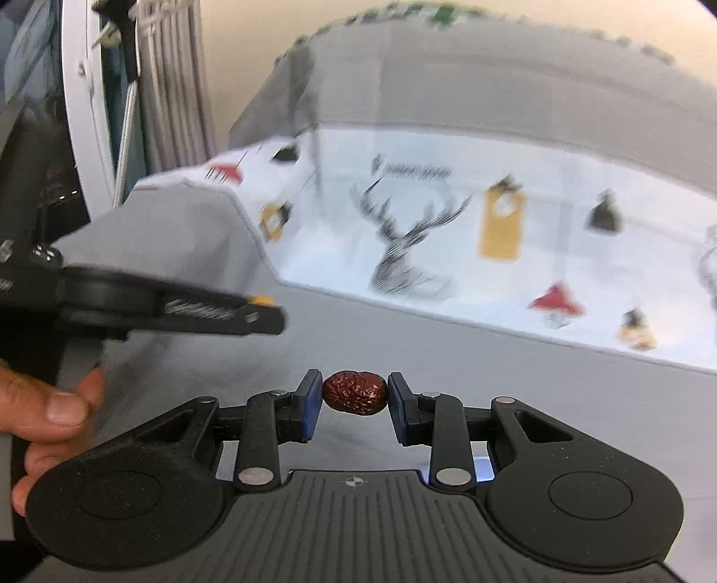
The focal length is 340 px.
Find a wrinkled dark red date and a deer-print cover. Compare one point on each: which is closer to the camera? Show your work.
Wrinkled dark red date: pixel (355, 391), depth ~ 13.4 cm
Deer-print cover: pixel (447, 232), depth ~ 50.5 cm
Comparison: 13.4 < 50.5
Closer to the camera: wrinkled dark red date
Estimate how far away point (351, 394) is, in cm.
13.4
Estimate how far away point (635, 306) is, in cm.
38.5
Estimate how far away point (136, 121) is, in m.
0.611
